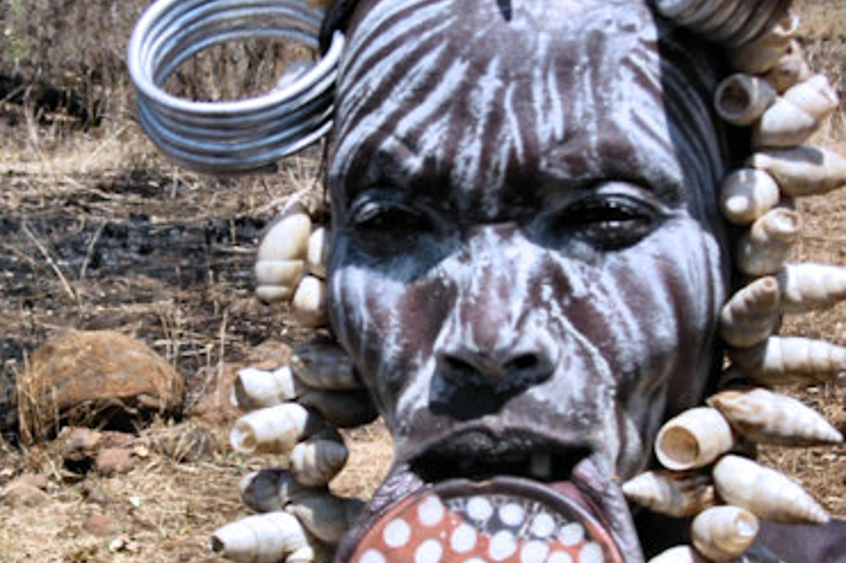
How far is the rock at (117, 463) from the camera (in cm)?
500.8
